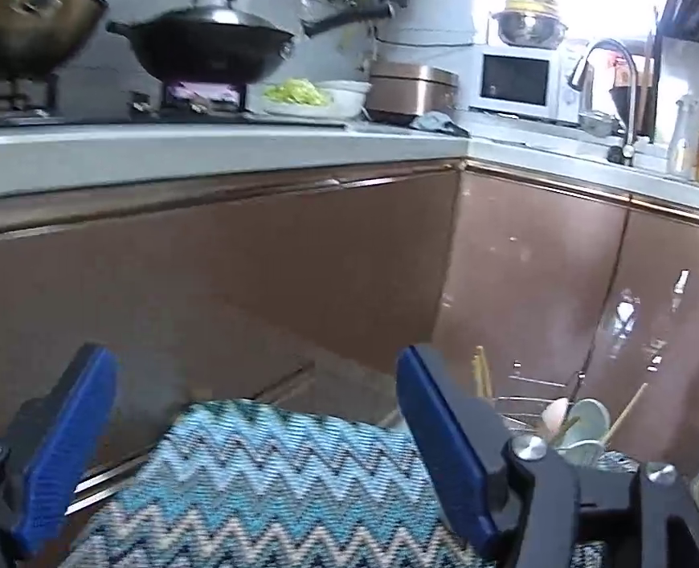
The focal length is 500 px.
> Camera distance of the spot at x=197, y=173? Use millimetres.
~480 mm
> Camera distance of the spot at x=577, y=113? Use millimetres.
~1467 mm
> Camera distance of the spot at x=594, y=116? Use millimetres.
~1436 mm
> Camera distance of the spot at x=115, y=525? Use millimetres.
~381 mm
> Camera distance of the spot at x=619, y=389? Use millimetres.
~1136 mm
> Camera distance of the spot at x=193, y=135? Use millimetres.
~459 mm
